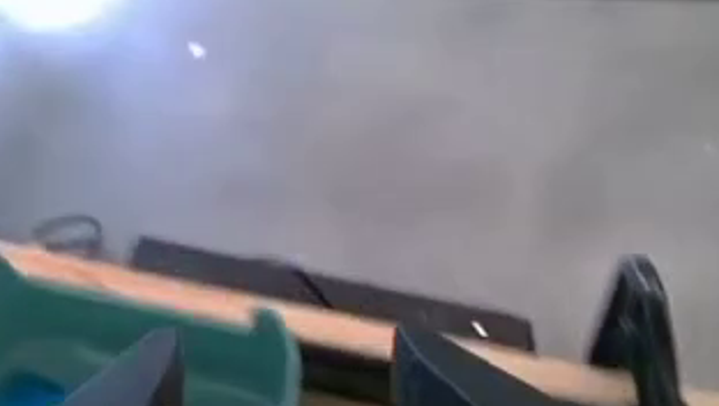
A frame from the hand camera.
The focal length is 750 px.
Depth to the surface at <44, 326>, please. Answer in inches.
15.7 inches.
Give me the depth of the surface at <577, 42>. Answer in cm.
168.6 centimetres.
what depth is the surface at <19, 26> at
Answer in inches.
77.3 inches.
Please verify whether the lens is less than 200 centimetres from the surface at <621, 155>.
Yep.
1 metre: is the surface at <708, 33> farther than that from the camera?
Yep.
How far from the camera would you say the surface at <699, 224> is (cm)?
141.1 centimetres.
